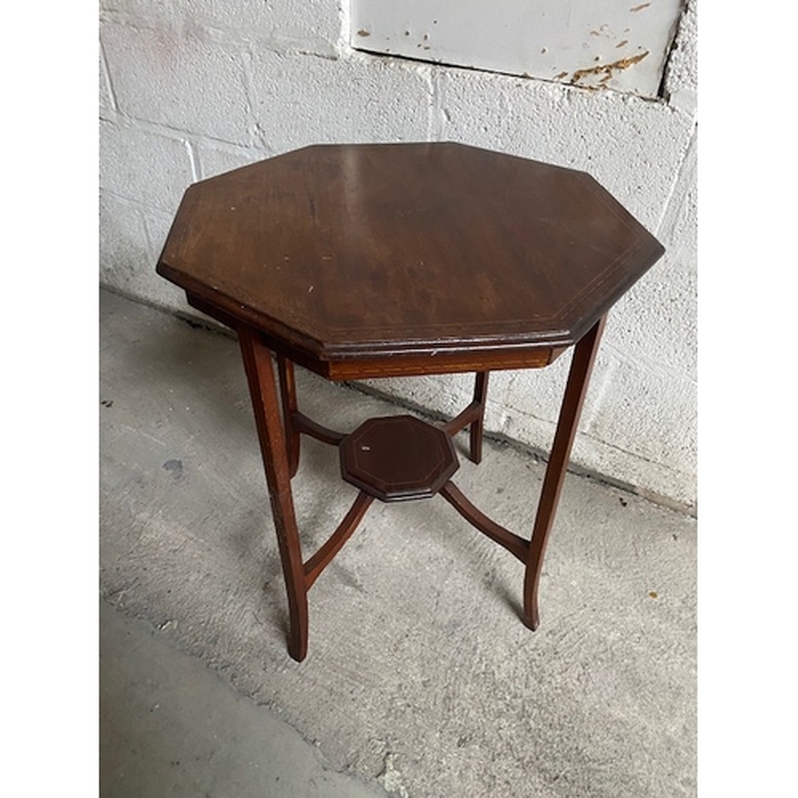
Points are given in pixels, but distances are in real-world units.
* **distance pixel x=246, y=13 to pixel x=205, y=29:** 0.1 metres
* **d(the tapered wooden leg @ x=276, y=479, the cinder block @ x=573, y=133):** 0.7 metres
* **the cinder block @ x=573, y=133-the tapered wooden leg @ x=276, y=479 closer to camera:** the tapered wooden leg
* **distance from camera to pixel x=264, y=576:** 1.6 metres
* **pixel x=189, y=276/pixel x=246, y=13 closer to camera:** pixel x=189, y=276
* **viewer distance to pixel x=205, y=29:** 1.7 metres
